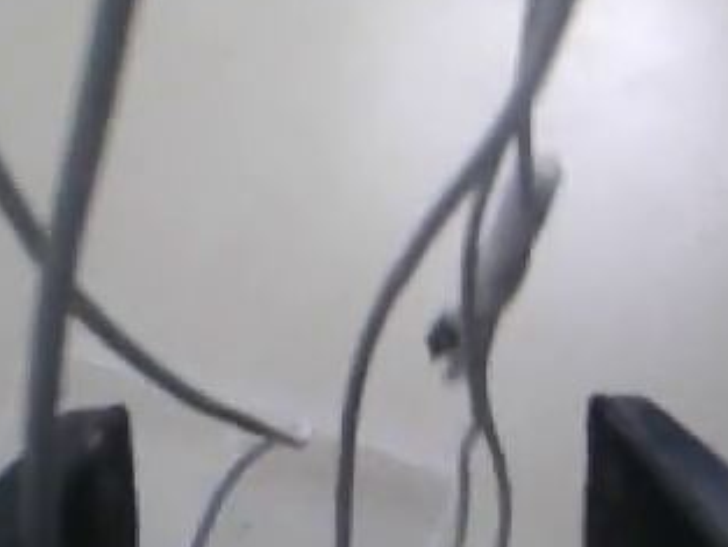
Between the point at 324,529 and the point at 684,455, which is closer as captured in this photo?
the point at 684,455

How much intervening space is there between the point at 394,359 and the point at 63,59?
0.281 meters

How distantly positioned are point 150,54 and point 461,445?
31.0cm

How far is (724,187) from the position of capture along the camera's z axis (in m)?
0.614

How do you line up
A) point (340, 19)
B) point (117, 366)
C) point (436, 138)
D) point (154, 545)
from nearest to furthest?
point (154, 545)
point (117, 366)
point (436, 138)
point (340, 19)

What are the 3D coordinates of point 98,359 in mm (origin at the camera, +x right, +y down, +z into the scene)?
(-119, 38, 518)

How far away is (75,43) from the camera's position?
667mm

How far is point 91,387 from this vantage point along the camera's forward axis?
509 mm

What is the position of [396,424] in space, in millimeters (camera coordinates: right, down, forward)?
(14, 65, 504)

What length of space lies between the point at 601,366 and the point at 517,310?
0.047m

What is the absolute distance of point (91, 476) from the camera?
11.0 cm

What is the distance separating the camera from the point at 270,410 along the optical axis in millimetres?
506

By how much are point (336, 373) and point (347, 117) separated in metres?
0.175

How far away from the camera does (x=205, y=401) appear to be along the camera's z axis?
1.642 feet

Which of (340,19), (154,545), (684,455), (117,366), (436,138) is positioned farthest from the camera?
(340,19)

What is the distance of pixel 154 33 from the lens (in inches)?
26.59

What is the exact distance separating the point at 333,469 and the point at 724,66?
363 mm

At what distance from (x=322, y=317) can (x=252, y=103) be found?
6.22 inches

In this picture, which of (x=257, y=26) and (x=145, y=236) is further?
(x=257, y=26)

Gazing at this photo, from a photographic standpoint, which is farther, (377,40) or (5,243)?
(377,40)

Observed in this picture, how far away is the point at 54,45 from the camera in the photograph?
664mm

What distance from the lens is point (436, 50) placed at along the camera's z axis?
67.9 centimetres

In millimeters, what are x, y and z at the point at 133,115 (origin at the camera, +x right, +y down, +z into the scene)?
(-128, -88, 628)
